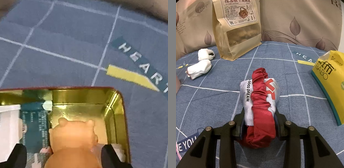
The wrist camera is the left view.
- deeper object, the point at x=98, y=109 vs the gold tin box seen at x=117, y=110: The point at x=98, y=109
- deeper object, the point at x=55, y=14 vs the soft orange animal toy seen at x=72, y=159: The point at x=55, y=14
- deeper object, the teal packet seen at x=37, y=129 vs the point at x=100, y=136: The point at x=100, y=136
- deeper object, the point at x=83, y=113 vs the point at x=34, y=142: The point at x=83, y=113
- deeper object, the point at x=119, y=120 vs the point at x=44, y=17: The point at x=44, y=17
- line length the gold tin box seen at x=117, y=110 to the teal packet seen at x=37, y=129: 8.7 centimeters
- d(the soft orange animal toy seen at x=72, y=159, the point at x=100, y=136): 7.3 centimeters
